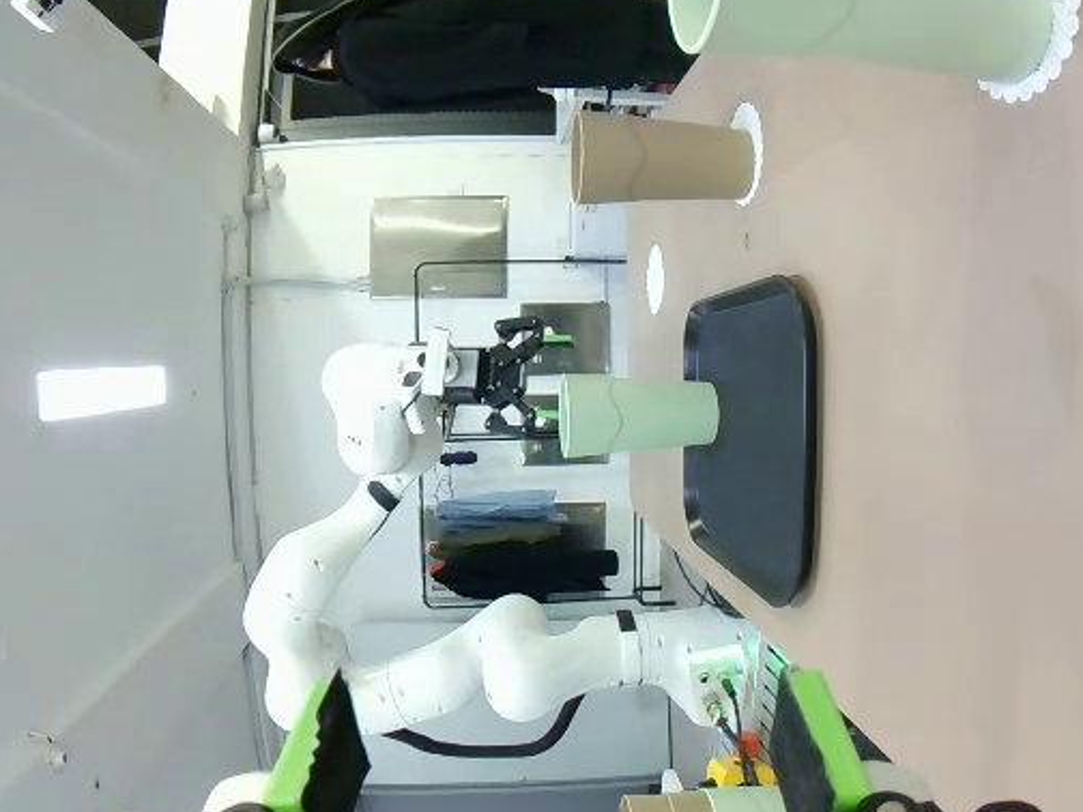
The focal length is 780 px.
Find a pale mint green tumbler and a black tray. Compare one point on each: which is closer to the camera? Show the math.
Pale mint green tumbler: pixel (611, 415), depth: about 76.3 cm
Black tray: pixel (748, 336), depth: about 67.2 cm
Compare the depths: 67.2 < 76.3
Closer to the camera: black tray
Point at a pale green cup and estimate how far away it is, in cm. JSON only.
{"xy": [920, 3], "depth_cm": 24.3}
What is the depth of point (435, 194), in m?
4.317
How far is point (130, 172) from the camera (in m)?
2.637
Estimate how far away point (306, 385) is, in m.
4.319
